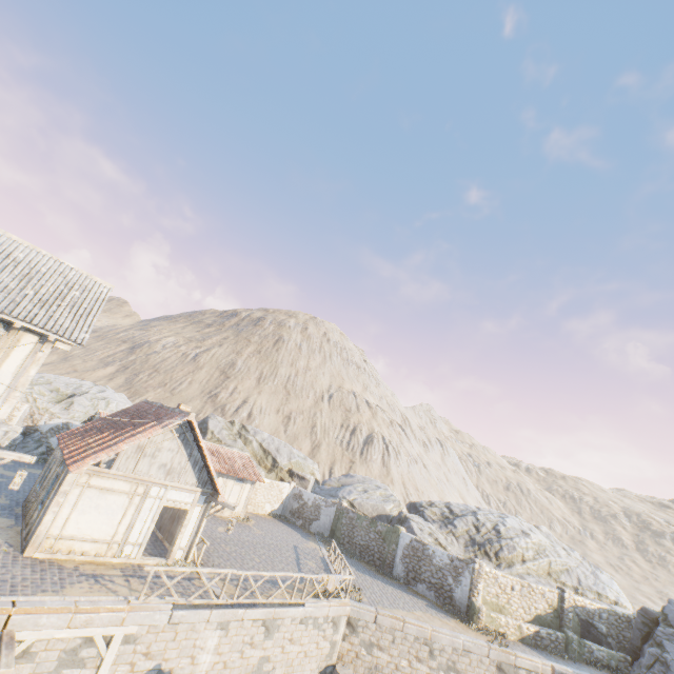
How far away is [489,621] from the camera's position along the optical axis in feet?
63.6

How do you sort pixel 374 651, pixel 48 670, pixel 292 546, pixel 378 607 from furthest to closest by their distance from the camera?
pixel 292 546 → pixel 378 607 → pixel 374 651 → pixel 48 670

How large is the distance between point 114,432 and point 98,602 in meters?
6.86

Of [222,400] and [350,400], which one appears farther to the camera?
[350,400]

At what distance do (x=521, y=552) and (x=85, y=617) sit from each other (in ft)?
99.1

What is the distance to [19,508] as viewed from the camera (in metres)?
15.1

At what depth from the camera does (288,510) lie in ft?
106

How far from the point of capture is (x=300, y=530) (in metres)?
29.5

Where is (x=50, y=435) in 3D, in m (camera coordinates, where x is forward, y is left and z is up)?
(24.61, 20.96, -7.19)

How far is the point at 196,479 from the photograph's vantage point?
15.2m

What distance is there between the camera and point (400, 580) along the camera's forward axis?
77.3 feet

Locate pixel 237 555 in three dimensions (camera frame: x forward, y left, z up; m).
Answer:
(18.17, 5.37, -11.78)

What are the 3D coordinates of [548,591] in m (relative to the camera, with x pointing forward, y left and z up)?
(21.25, -13.31, -16.04)

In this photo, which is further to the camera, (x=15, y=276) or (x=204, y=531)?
(x=204, y=531)

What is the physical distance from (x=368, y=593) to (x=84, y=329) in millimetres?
19576

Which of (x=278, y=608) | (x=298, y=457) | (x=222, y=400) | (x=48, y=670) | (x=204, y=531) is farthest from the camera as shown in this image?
(x=222, y=400)

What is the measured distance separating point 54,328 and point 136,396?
5201 cm

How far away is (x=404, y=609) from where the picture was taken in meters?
18.4

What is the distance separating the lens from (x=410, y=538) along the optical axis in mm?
24438

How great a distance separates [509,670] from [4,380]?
25.2 meters

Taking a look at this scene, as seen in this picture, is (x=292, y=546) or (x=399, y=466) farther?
(x=399, y=466)

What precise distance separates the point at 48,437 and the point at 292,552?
19451 mm

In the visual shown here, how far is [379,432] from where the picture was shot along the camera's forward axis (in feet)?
223
